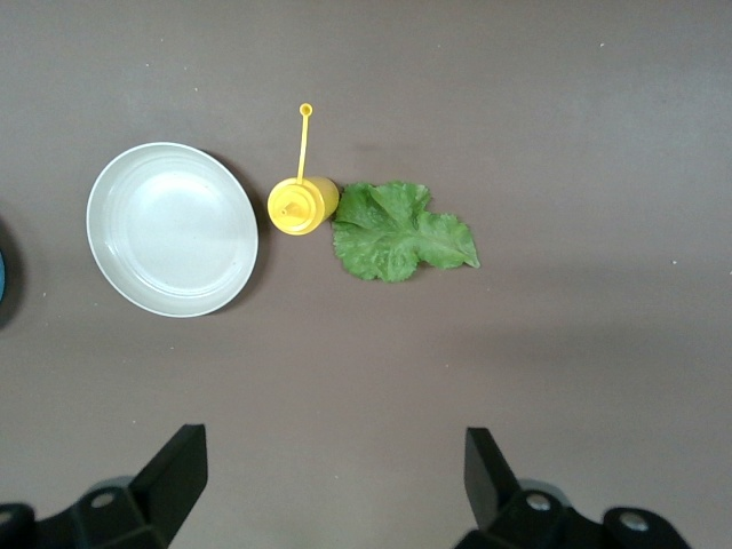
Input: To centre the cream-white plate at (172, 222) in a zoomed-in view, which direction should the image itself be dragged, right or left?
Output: right
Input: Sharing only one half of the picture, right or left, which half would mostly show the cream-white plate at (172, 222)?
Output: left
